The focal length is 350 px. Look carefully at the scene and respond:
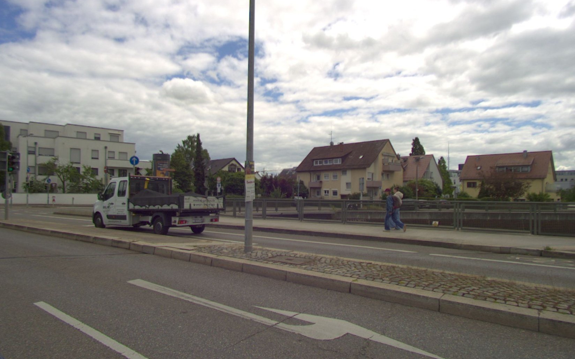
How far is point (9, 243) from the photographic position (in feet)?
33.2

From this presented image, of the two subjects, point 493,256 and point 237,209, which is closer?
point 493,256

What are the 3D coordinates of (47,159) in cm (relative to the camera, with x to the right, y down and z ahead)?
(-3593, -288, 5034)

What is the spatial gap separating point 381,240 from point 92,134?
5717cm

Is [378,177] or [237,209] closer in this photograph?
[237,209]

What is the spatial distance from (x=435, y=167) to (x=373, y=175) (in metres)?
26.6

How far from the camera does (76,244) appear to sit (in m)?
9.79

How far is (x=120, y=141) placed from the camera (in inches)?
2325

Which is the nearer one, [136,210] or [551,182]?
[136,210]

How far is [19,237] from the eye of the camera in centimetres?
1172

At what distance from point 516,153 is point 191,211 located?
2954 inches

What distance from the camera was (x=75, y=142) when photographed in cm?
5284

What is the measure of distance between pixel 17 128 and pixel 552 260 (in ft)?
215

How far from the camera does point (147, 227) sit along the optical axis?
42.7 feet

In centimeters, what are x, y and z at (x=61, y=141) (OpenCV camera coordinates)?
(-3446, -564, 5144)

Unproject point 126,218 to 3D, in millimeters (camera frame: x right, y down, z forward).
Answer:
(-6339, 1508, 13383)

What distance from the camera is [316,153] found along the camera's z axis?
6881cm

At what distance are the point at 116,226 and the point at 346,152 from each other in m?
52.5

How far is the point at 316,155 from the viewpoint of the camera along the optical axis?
68.1 meters

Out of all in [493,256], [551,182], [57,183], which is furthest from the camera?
[551,182]

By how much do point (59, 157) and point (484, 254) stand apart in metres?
57.9

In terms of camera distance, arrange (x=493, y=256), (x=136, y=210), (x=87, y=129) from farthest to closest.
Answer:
1. (x=87, y=129)
2. (x=136, y=210)
3. (x=493, y=256)

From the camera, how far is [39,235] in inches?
469
